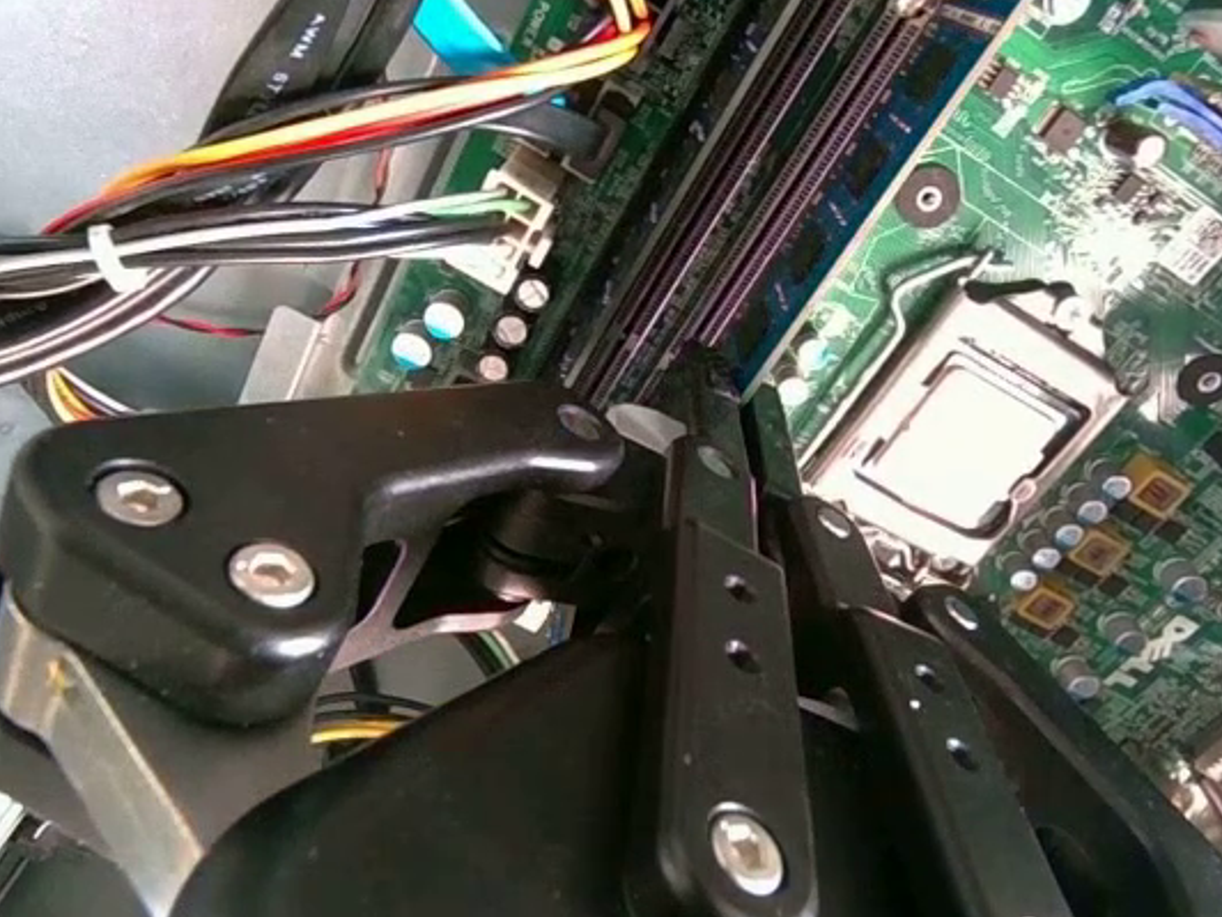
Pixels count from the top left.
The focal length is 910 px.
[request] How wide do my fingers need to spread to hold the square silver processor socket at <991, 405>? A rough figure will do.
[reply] I'd put it at 6 centimetres.
